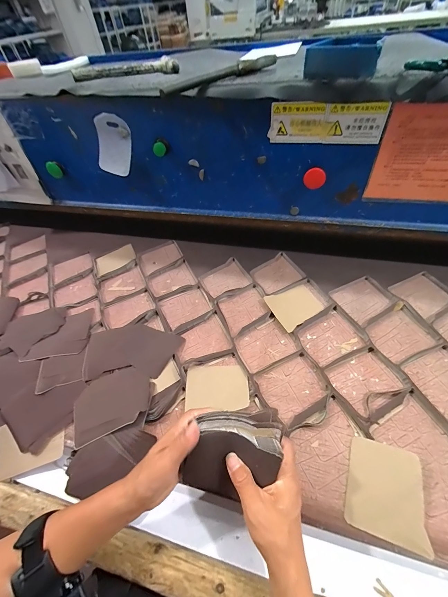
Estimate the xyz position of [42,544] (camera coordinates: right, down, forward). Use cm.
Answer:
(-19.2, 26.1, 27.1)

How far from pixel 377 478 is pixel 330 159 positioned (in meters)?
0.52

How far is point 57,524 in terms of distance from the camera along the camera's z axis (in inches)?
11.15

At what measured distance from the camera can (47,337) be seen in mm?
531

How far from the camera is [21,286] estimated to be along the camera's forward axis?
67.4 cm

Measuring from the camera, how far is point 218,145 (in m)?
0.50

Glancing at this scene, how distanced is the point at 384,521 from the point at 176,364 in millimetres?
377

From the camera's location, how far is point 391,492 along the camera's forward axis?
33.9 centimetres

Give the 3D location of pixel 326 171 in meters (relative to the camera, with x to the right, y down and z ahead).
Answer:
(0.196, -0.243, 0.489)

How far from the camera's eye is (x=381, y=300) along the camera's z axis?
1.799 ft

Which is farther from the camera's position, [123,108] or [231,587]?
[123,108]

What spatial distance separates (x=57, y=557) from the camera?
0.892ft

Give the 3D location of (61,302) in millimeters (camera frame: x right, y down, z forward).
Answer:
(-391, 9, 617)

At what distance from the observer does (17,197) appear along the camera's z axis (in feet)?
2.33

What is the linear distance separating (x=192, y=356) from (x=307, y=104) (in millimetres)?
485

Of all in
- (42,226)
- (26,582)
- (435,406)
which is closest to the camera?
(26,582)

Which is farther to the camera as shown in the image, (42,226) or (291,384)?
(42,226)

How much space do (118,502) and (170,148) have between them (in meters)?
0.59

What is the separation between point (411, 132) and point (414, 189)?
3.97 inches

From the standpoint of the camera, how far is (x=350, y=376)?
0.45 metres

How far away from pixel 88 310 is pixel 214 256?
32.8 centimetres

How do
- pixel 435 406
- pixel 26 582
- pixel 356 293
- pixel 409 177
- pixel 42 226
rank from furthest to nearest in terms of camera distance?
pixel 42 226 > pixel 356 293 > pixel 409 177 > pixel 435 406 > pixel 26 582

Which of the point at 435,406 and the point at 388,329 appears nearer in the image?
the point at 435,406
